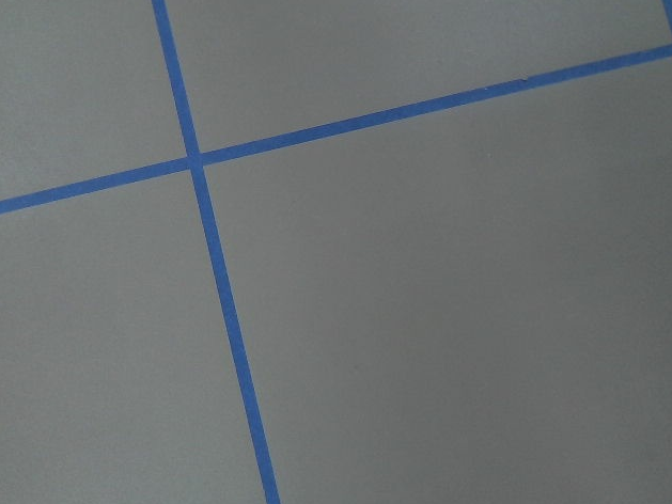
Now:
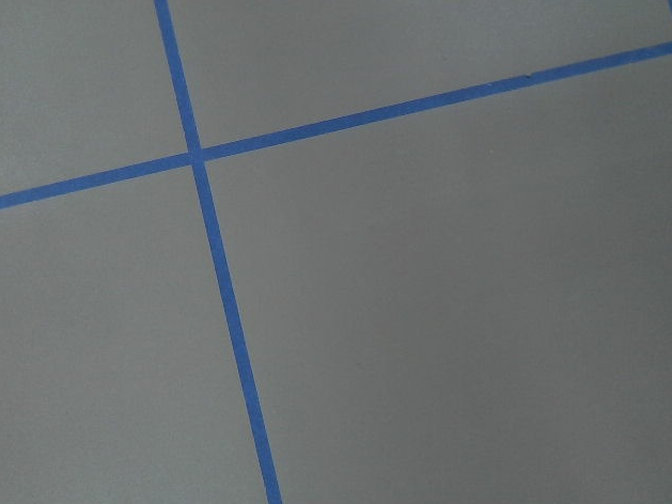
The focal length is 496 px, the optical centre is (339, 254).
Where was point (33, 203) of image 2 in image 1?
[33, 208]
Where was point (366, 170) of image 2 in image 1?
[364, 174]
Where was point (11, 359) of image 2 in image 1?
[11, 363]
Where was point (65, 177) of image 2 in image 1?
[65, 182]
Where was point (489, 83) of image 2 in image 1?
[486, 87]
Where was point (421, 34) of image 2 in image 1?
[418, 39]
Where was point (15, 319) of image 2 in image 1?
[15, 323]
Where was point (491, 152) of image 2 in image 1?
[488, 155]
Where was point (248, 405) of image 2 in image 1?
[247, 408]
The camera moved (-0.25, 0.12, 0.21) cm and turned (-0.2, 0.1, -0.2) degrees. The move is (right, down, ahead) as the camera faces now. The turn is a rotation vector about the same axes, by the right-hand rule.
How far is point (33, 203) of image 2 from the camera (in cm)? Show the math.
In image 1: (33, 208)
Lens distortion: small
Corrected for the turn = (33, 208) rotated by (0.2, -0.1, 0.2) degrees = (32, 205)
Disparity in y = 205 - 203 = 2 px, too small to triangulate
Estimated depth ≈ 37.6 cm
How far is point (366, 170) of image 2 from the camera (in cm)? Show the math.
In image 1: (364, 174)
Lens distortion: small
Corrected for the turn = (364, 174) rotated by (0.2, -0.1, 0.2) degrees = (363, 172)
Disparity in x = 363 - 366 = -3 px, too small to triangulate
Estimated depth ≈ 38.3 cm
